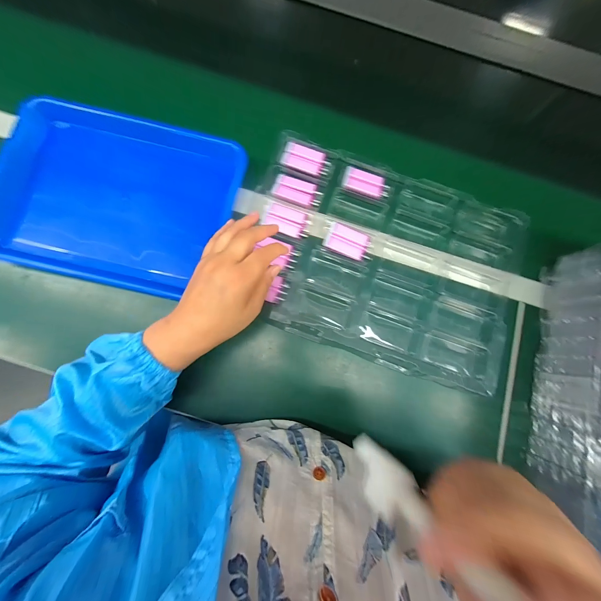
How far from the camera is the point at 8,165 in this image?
1.218ft

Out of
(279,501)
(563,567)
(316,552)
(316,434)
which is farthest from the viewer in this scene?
(316,434)

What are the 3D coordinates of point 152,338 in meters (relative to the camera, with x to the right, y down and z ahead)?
(-0.148, 0.038, 0.256)

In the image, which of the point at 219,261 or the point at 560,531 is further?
the point at 219,261

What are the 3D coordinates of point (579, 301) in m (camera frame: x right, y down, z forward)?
(0.387, 0.002, 0.356)

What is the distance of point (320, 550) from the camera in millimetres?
197

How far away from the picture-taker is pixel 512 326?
1.304 ft

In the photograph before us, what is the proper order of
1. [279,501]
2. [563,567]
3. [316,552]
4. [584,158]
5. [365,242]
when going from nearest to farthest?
[563,567] < [316,552] < [279,501] < [365,242] < [584,158]

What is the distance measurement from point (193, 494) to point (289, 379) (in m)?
0.283

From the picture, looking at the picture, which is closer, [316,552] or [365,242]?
[316,552]

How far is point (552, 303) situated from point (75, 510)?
0.614m

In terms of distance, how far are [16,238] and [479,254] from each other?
73.9 cm

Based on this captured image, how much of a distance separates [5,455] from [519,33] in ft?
7.127

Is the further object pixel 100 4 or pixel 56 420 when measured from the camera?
pixel 100 4

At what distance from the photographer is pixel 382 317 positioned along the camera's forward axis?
38.4cm

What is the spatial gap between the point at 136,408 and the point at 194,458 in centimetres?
9.1

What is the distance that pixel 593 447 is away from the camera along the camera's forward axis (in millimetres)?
288

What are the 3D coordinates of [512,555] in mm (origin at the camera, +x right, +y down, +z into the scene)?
(101, 121, 122)

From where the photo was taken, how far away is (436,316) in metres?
0.386

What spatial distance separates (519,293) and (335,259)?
0.976ft

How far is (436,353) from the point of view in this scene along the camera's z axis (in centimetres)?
37.8

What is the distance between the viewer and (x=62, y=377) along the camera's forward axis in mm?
249

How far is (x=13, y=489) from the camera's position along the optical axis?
0.198 meters
